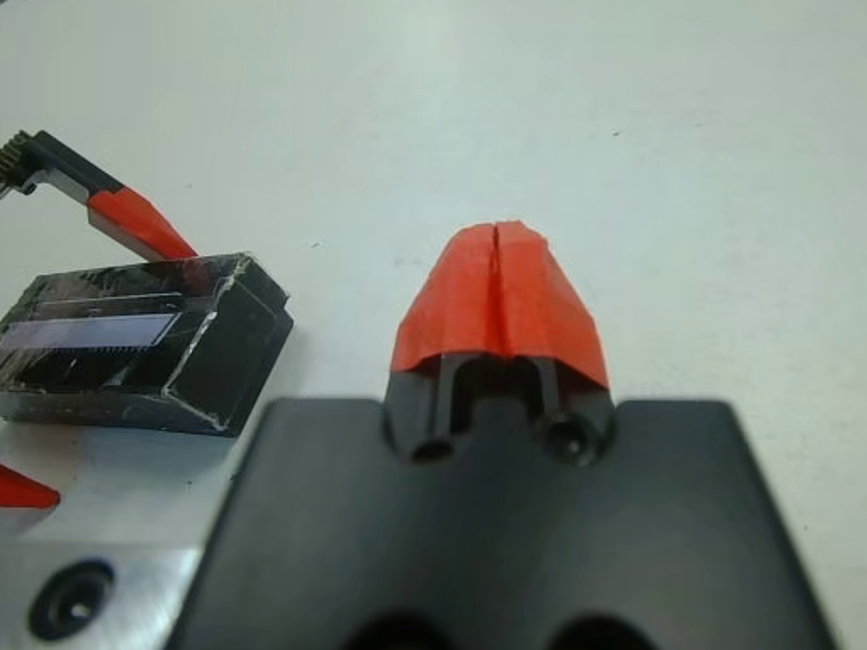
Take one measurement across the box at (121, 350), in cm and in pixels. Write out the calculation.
True size ≈ 5.5 cm
Edges: (116, 427), (127, 264)
Size in the image = sqrt((127 - 116)^2 + (427 - 264)^2) = 163 px
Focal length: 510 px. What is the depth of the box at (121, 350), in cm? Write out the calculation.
Depth = focal length * true size / size in the image = 510 * 5.5 / 163 = 17.2 cm
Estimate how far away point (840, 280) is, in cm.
16.9
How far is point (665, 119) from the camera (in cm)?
24.4
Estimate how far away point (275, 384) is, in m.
0.18
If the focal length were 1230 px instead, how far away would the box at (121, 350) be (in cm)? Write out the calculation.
Depth = focal length * true size / size in the image = 1230 * 5.5 / 163 = 41.5 cm
